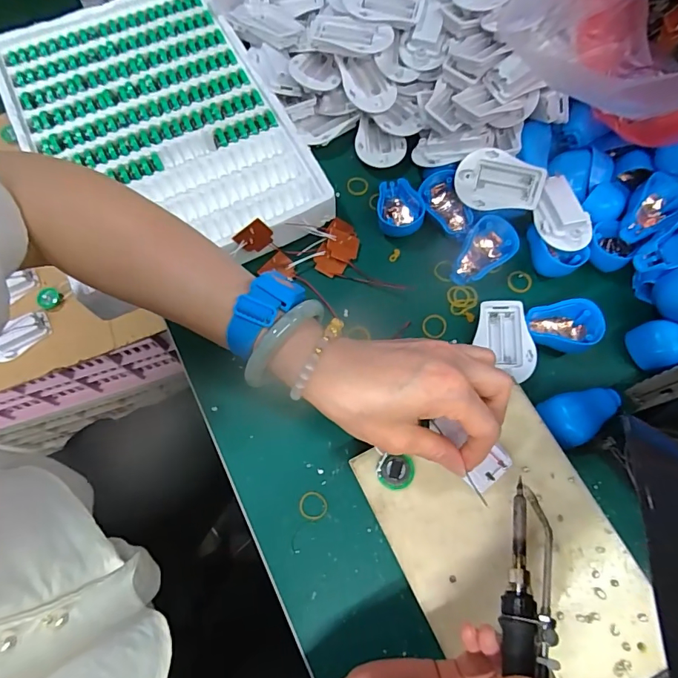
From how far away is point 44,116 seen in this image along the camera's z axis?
0.466 metres

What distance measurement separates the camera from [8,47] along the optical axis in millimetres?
492

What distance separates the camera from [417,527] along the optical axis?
0.318 m

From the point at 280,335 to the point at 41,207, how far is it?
15.6cm

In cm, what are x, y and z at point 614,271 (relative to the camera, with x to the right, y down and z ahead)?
(26.9, -6.5, 42.8)

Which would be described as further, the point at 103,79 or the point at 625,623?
the point at 103,79

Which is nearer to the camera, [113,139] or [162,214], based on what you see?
[162,214]

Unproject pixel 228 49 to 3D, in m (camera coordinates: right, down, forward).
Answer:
(-0.120, -0.313, 0.494)

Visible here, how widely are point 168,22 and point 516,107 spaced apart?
1.288 ft

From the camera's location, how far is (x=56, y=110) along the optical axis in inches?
18.41

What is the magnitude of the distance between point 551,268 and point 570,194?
7.3 cm

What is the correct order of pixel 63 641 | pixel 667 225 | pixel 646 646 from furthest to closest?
pixel 667 225 → pixel 646 646 → pixel 63 641

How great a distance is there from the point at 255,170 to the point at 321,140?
0.277ft

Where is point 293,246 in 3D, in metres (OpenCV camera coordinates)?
(-0.044, -0.090, 0.436)

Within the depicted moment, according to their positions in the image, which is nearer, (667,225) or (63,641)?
(63,641)

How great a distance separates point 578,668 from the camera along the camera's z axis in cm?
27.8

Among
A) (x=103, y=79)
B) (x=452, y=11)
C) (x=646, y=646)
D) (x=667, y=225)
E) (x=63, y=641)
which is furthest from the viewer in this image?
(x=103, y=79)

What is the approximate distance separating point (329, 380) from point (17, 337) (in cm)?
48.3

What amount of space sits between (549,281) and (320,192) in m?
0.239

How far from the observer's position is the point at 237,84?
0.485m

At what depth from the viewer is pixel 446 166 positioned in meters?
0.440

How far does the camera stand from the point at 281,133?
46.5 centimetres

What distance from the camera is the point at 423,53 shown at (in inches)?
17.75
